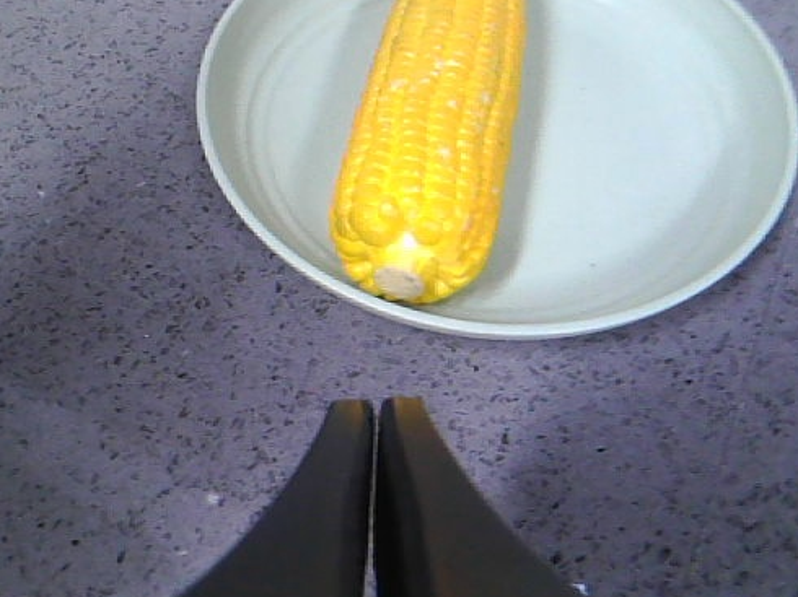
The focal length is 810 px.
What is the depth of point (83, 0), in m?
0.322
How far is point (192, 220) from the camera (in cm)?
26.2
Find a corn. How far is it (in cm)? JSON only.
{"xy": [416, 209], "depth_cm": 21.4}
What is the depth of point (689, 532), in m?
0.211
